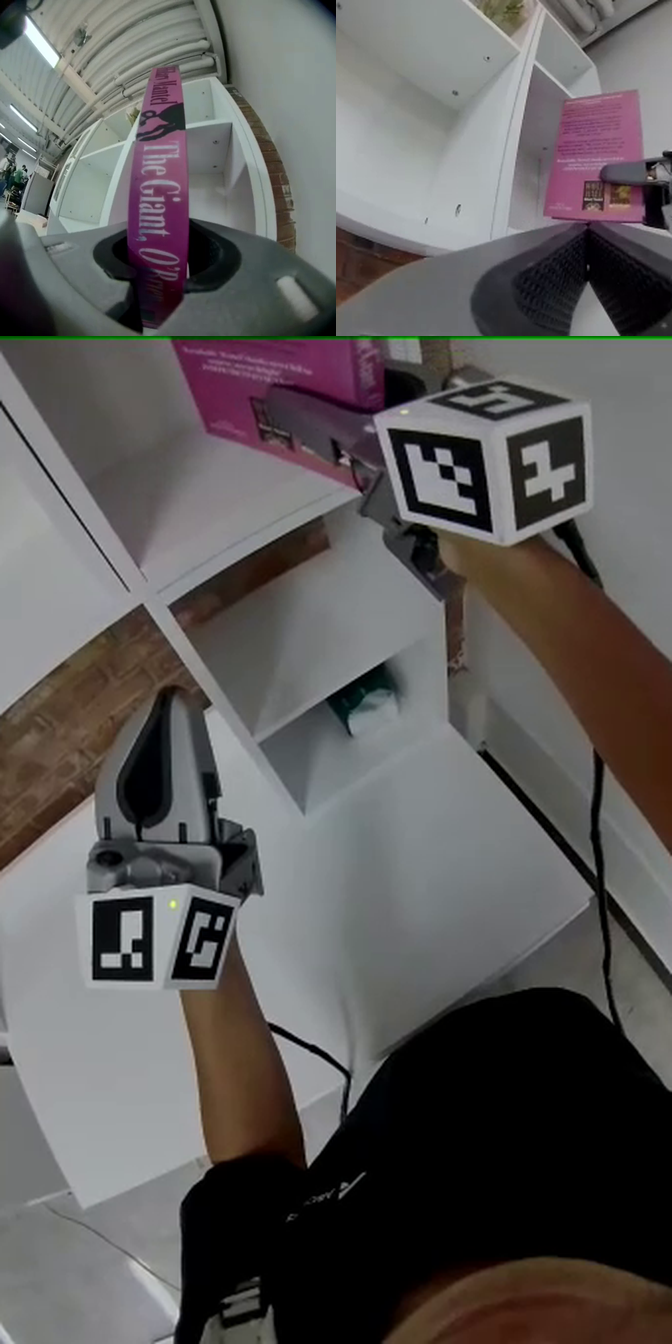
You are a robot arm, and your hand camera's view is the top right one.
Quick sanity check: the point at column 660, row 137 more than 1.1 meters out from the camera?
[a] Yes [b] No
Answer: [b]
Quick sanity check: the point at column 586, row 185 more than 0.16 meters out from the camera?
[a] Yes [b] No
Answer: [a]
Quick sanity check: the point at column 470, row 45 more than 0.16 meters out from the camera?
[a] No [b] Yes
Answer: [b]
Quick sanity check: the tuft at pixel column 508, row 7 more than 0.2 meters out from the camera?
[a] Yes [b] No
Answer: [a]
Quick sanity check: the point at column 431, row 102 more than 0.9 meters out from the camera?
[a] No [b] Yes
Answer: [a]
